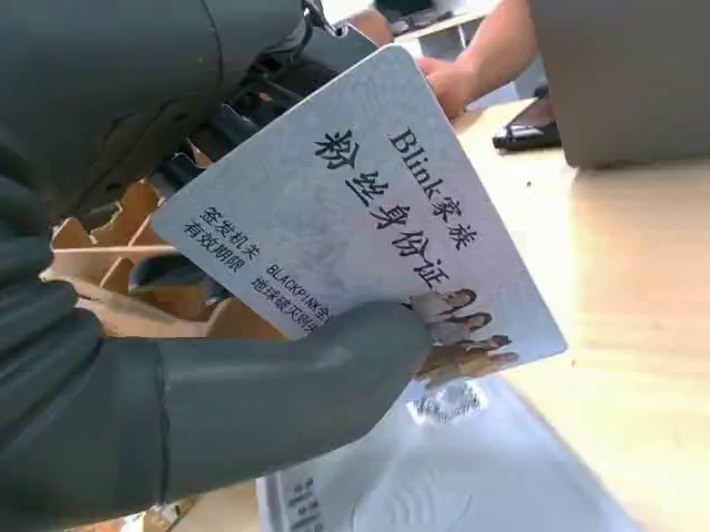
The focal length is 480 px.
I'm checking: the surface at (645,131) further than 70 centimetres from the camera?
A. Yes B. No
B
